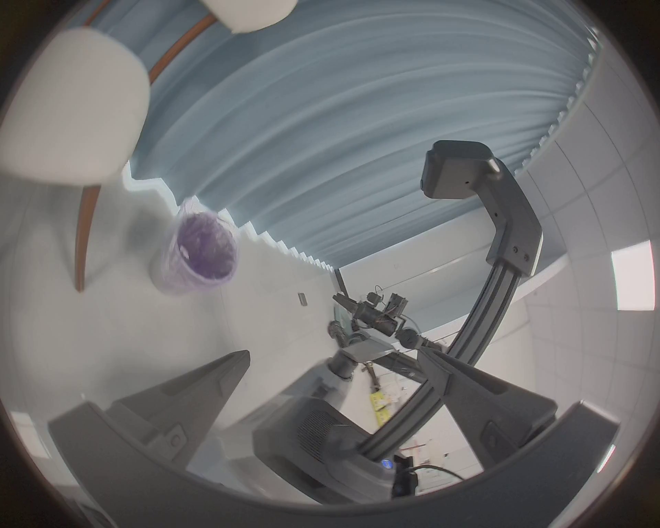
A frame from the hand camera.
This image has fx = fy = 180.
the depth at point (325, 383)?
439 mm.
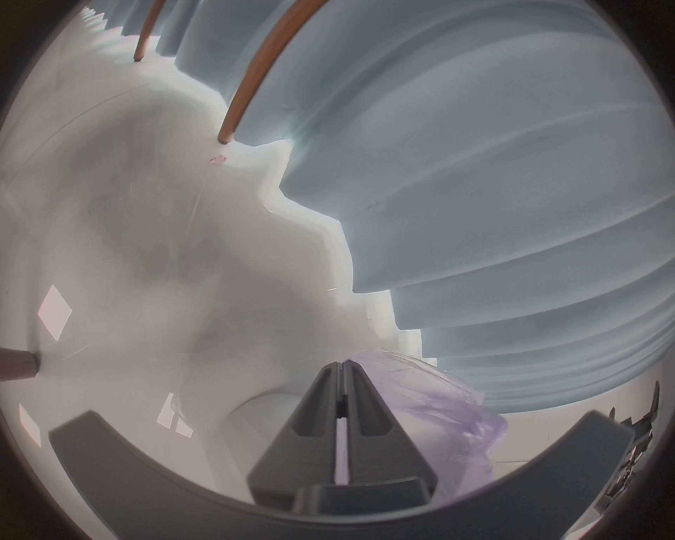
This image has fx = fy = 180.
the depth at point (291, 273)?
300 mm.
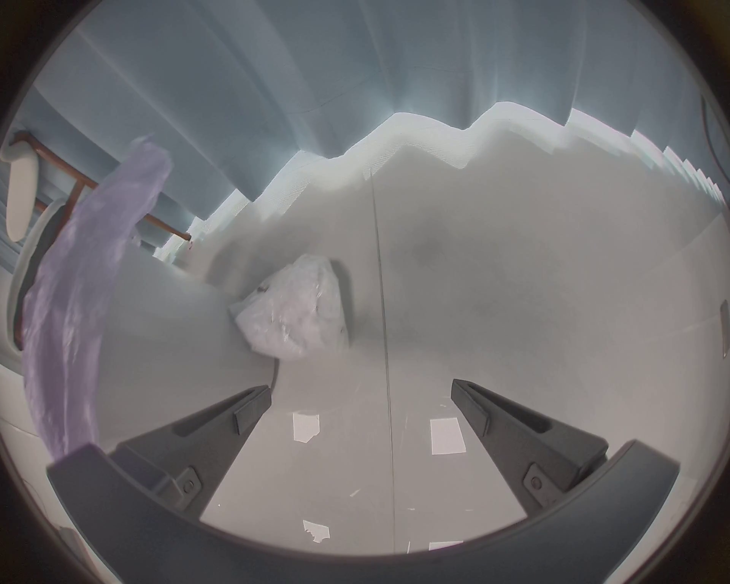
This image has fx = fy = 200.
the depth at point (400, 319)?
210 mm.
